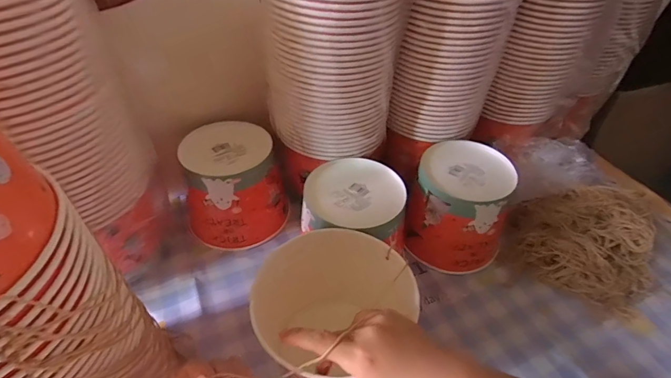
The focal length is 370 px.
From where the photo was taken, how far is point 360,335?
0.949 ft

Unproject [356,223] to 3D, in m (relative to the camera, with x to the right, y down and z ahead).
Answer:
(0.025, 0.041, 0.440)

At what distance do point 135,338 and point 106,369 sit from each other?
38 mm

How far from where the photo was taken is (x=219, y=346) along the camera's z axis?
1.513ft

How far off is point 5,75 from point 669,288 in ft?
2.731

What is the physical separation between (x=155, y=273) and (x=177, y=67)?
0.294 metres

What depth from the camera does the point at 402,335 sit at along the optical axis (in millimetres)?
300

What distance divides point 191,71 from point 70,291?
0.394 m

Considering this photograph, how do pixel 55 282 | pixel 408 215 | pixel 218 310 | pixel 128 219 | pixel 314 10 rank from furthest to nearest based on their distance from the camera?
pixel 408 215, pixel 218 310, pixel 128 219, pixel 314 10, pixel 55 282

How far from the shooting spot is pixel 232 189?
0.504 metres

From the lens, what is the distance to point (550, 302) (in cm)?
51.6

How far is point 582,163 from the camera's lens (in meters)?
0.599

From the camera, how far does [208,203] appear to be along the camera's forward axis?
0.523 meters

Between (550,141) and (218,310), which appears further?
(550,141)

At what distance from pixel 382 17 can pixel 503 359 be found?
0.428 metres

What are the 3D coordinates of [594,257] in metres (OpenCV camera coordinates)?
(0.366, 0.096, 0.512)

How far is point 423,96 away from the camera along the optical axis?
1.707 ft

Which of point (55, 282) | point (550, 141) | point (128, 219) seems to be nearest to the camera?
point (55, 282)

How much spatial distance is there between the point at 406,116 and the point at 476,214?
17.6 cm

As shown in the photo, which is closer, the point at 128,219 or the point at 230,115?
the point at 128,219

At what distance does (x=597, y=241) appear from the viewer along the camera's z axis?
52.7cm

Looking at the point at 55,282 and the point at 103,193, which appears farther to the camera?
the point at 103,193

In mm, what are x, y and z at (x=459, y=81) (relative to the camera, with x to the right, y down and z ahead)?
(167, -145, 497)
